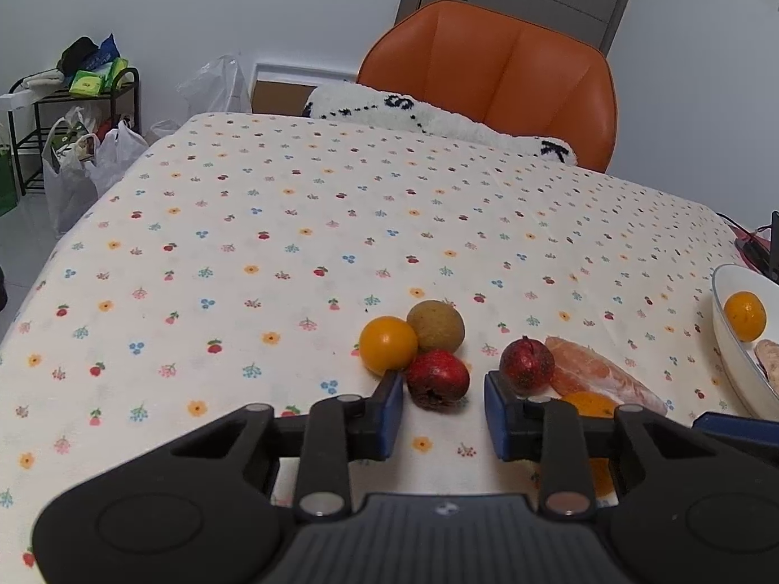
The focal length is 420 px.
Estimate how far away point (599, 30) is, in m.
1.45
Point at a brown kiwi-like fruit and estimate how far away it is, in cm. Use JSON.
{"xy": [438, 326], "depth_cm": 18.1}
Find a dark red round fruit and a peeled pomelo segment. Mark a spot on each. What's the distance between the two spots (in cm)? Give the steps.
Dark red round fruit: at (526, 361), depth ≈ 18.0 cm
Peeled pomelo segment: at (582, 368), depth ≈ 18.4 cm
Offset across the image ≈ 2.8 cm
Depth offset = 18.4 − 18.0 = 0.4 cm
Distance = √(offset across the image² + depth offset²) = √(2.8² + 0.4²) = 2.8 cm
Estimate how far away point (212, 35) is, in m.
1.18
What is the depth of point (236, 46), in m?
1.24
